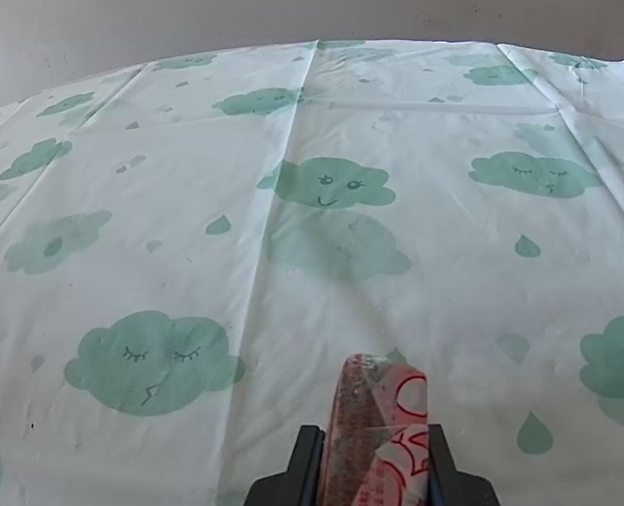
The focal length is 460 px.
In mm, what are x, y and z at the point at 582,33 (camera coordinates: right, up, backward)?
(624, 562, -891)

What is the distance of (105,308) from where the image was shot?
0.179 meters

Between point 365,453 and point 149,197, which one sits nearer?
point 365,453

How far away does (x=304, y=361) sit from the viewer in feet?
0.491

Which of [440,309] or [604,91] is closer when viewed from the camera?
[440,309]

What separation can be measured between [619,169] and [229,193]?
0.218 m

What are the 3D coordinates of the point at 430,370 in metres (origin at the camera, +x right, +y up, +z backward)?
(0.038, -0.037, -0.141)

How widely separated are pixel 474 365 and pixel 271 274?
8.5cm

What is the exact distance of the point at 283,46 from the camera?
1.376 feet

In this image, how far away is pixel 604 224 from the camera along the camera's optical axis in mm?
187

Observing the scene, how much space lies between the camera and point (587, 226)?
0.187 metres

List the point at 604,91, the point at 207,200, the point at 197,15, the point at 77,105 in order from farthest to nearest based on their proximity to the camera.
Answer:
the point at 197,15 → the point at 77,105 → the point at 604,91 → the point at 207,200

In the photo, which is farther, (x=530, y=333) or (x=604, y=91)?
(x=604, y=91)

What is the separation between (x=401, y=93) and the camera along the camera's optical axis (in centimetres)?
30.6

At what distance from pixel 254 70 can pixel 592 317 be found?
322mm

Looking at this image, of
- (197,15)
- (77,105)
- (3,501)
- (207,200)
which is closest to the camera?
(3,501)

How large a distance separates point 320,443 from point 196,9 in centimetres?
113.8

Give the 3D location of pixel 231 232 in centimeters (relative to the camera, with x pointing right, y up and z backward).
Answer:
(-3.6, 1.0, -20.5)

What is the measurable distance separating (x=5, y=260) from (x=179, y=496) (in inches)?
7.07

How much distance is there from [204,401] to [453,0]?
1.055 m

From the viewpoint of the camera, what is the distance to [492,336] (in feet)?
0.486

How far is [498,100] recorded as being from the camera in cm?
29.1

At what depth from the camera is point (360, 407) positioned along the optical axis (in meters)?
0.098
